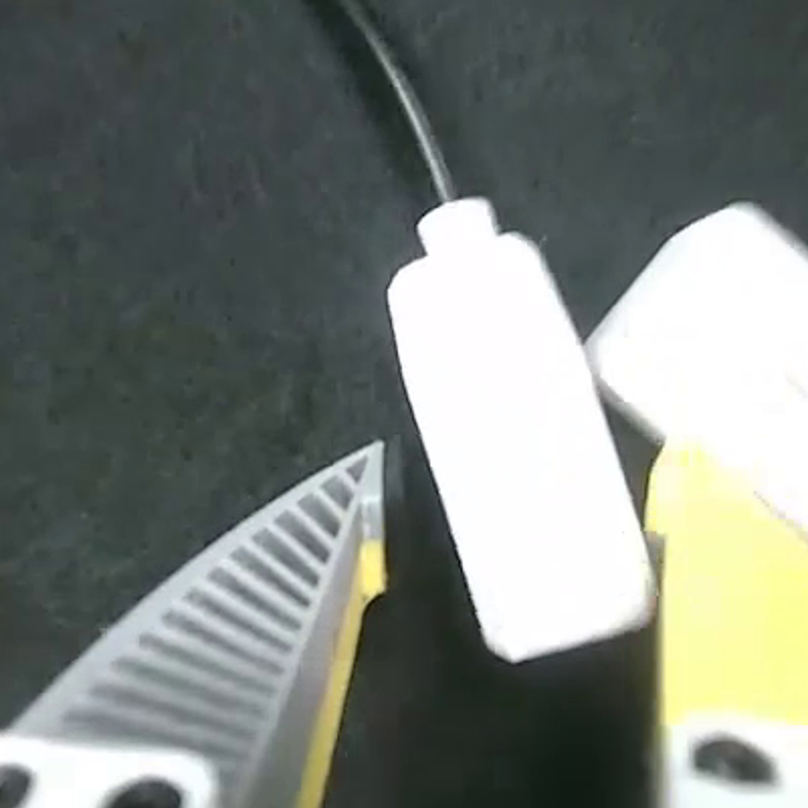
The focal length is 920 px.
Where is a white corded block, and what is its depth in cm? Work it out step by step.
Position in the image: (518, 447)
Endpoints: (444, 207), (580, 643)
Apparent size = √((580 - 444)² + (643 - 207)²) = 457 px
True size ≈ 5.2 cm
Distance from the camera = focal length · true size / apparent size = 920 · 5.2 / 457 = 10.5 cm
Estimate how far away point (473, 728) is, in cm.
12.4
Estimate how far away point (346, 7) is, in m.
0.123
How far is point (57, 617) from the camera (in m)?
0.120
